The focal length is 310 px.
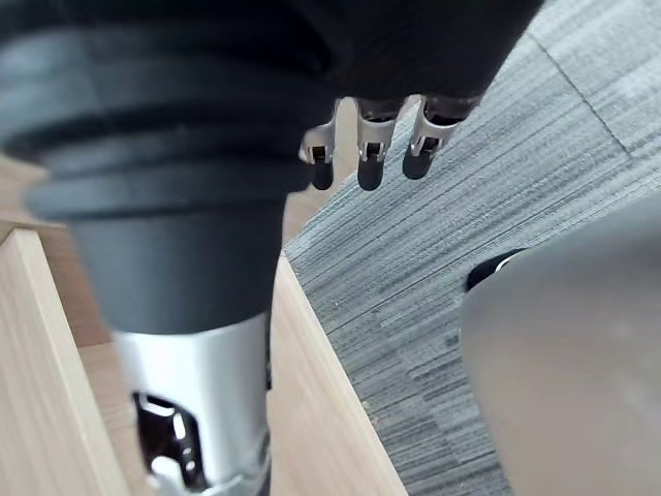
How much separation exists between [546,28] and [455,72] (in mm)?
649

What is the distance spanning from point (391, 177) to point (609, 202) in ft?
1.128

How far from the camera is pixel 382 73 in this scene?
7.1cm

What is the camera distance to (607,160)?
1.549 ft

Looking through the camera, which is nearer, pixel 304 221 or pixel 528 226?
pixel 528 226

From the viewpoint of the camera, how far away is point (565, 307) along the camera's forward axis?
0.167 metres

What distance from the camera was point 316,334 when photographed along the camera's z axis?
2.083 feet

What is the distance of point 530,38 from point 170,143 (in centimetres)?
70.3

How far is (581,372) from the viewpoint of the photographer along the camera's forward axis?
15.9 cm

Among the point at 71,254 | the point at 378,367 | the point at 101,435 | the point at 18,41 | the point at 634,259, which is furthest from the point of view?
the point at 378,367

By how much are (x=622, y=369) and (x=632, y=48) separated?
0.597m

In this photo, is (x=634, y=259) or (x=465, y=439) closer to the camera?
(x=634, y=259)

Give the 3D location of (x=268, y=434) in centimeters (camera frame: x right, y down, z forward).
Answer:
(-1.4, 4.3, 7.8)

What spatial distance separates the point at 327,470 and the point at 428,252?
1.473 feet

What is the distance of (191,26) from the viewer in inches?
1.65

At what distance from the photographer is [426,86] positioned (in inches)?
3.12

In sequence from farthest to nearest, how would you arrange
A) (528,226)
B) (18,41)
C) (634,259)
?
(528,226)
(634,259)
(18,41)

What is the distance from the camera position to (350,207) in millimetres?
644

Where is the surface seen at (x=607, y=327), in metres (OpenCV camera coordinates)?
(0.143, 0.033, 0.153)

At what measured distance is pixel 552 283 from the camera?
0.576ft

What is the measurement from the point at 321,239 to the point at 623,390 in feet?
1.820

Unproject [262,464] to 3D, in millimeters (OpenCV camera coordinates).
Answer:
(-14, 48, 73)

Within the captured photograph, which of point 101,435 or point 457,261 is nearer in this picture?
point 101,435
